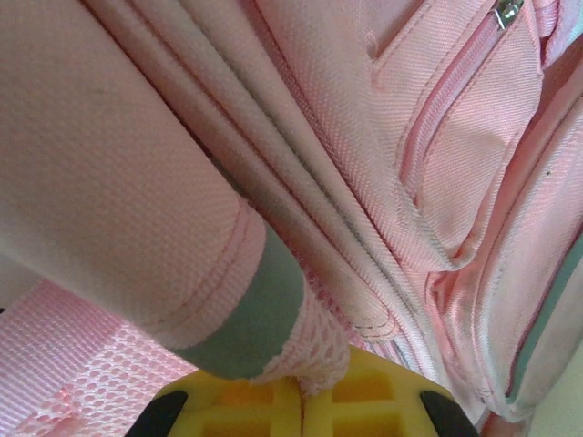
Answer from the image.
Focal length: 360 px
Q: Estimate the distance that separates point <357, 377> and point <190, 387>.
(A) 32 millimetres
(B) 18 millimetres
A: (A)
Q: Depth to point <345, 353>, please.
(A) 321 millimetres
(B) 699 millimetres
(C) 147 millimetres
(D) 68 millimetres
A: (D)
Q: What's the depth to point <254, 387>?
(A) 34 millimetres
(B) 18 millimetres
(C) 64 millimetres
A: (C)
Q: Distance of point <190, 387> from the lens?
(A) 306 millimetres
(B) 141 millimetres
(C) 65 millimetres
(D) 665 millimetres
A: (C)
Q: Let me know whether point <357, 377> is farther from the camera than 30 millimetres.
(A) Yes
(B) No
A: (A)
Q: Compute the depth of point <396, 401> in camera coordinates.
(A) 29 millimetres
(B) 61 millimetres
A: (B)
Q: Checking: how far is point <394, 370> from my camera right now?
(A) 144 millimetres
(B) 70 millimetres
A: (B)
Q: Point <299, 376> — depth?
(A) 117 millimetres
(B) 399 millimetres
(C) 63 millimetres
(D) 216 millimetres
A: (C)
